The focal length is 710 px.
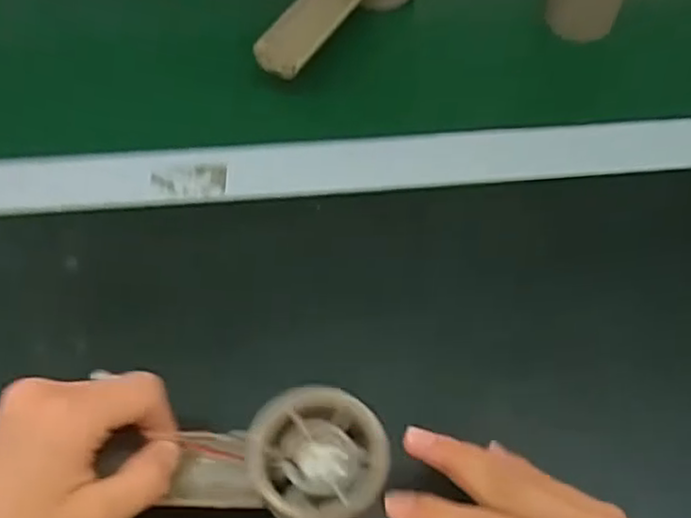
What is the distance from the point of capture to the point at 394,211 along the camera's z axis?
17.19 inches

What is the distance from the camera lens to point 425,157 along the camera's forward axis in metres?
0.46

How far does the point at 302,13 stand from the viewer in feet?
1.63

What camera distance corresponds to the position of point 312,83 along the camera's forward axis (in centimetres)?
74.5

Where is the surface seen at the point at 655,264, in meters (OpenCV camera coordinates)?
(0.181, 0.006, 0.410)

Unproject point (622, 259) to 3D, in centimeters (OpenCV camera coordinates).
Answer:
(16.3, 0.3, 41.6)

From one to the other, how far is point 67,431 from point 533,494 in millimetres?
187

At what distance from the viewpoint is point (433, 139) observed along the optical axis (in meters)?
0.47

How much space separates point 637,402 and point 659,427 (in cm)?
1.9

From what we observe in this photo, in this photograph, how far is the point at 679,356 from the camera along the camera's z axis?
39.6 centimetres

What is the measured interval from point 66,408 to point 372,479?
12.7 centimetres

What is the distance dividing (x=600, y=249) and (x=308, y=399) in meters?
0.21

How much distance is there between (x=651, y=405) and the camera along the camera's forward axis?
1.310 feet

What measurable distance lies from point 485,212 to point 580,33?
0.568 feet

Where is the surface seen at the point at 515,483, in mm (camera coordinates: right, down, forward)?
(70, 92, 277)

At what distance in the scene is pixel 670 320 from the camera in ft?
1.32

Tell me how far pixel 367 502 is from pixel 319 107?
526 mm

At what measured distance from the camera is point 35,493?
268 mm
